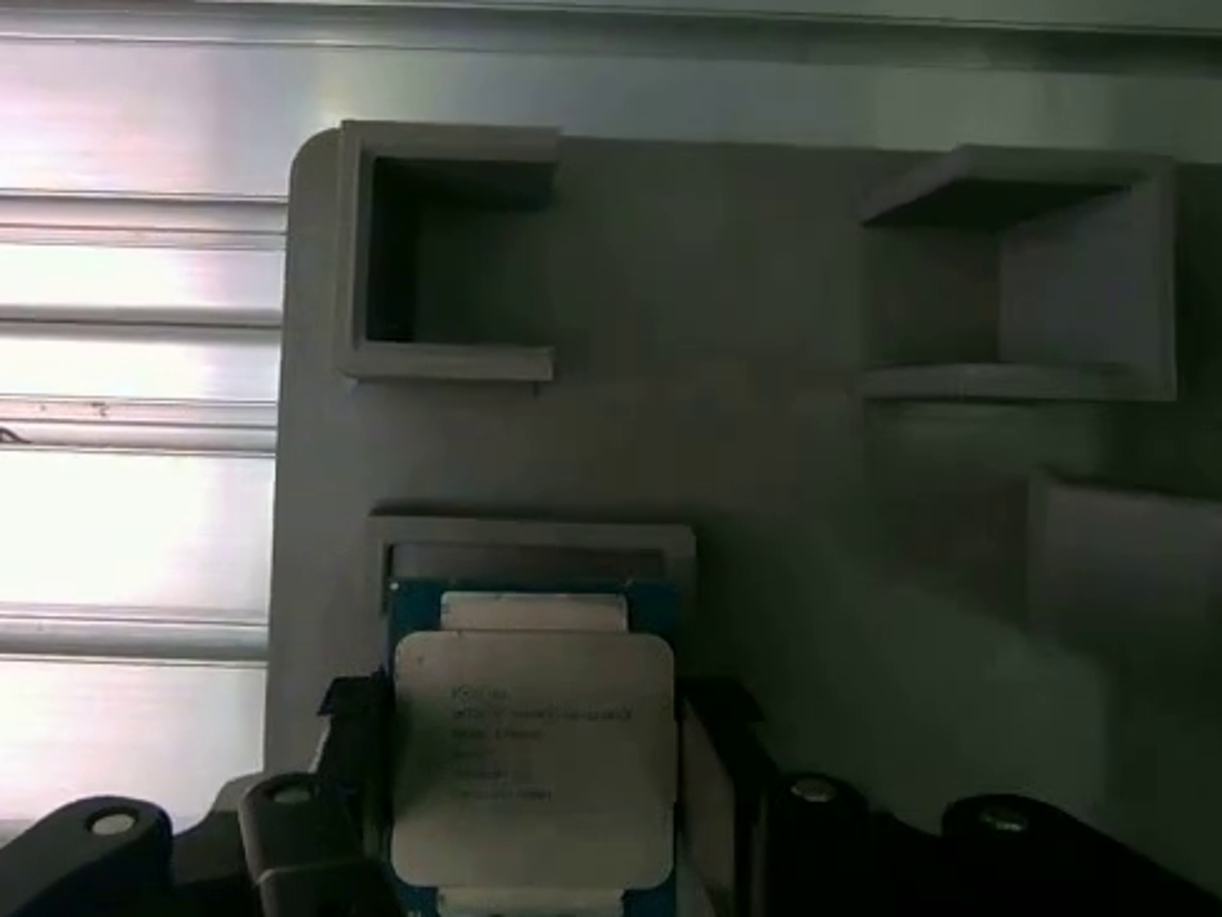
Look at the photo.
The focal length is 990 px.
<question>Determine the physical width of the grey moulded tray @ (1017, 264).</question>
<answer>1.9 inches.</answer>
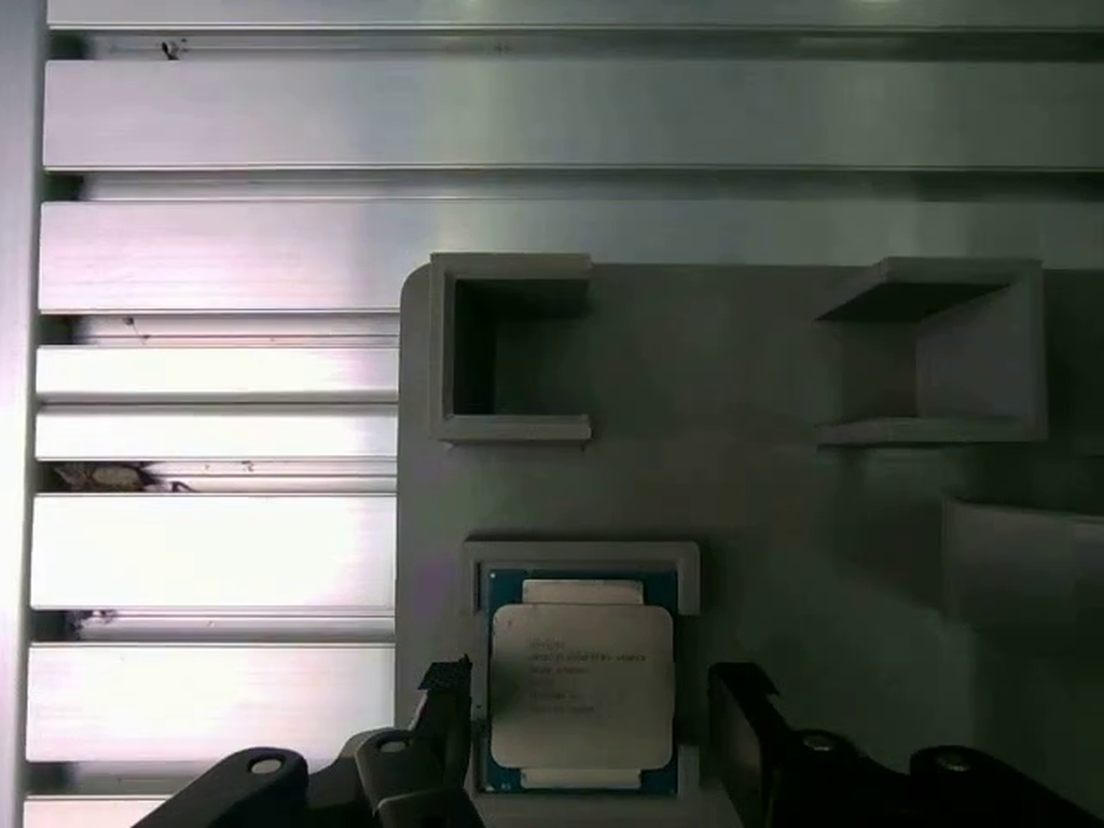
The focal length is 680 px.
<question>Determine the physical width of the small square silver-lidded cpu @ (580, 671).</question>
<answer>1.7 inches.</answer>
